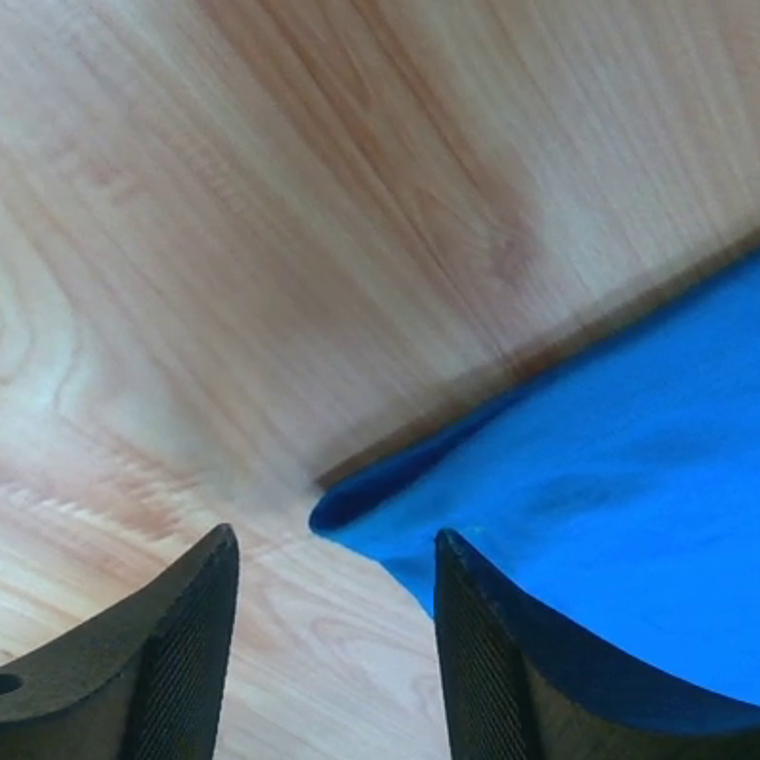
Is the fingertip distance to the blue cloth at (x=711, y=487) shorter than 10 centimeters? Yes.
